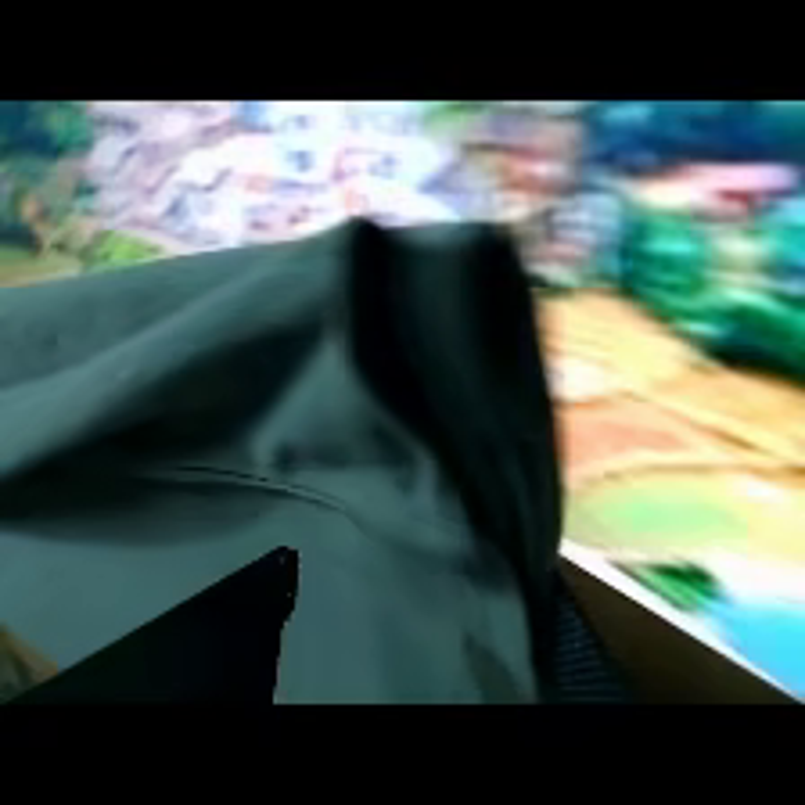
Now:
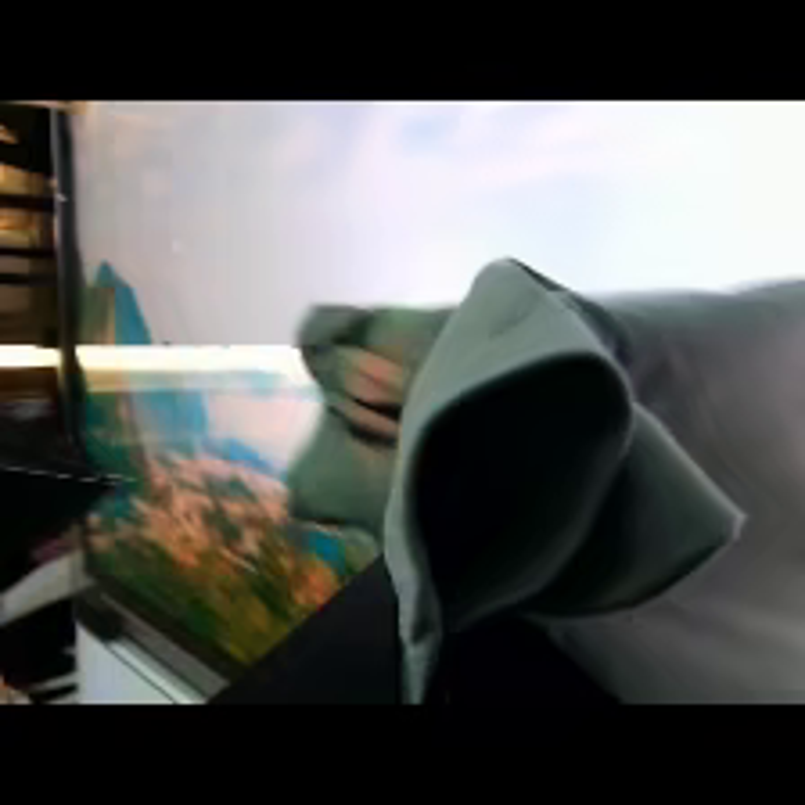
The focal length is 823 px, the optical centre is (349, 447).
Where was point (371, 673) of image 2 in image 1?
on the gripper
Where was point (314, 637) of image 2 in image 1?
on the gripper
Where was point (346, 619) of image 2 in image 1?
on the gripper
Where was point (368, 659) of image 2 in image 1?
on the gripper
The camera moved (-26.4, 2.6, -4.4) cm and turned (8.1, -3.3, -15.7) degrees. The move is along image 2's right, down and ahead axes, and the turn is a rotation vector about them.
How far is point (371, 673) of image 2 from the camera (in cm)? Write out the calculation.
Match in image 1: it moves with the camera, so can't triangulate
Depth ≈ 11.4 cm
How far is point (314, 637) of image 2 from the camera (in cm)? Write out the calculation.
Match in image 1: it moves with the camera, so can't triangulate
Depth ≈ 12.4 cm
